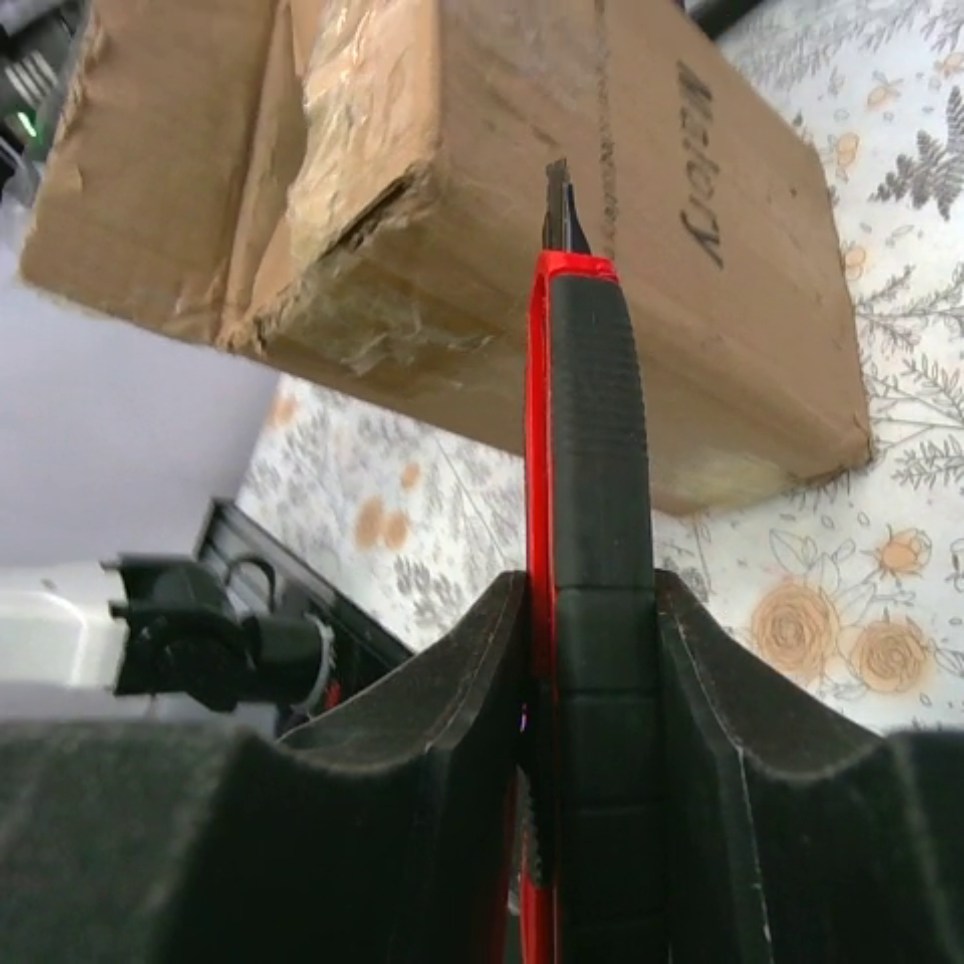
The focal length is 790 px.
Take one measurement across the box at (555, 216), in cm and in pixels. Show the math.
Actual size ≈ 27.9 cm
Edge pixels: (84, 51), (851, 320)
Size in pixels = sqrt((851 - 84)^2 + (320 - 51)^2) = 813 px
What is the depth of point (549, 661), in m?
0.118
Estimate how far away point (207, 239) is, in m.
0.237
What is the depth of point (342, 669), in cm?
54.2
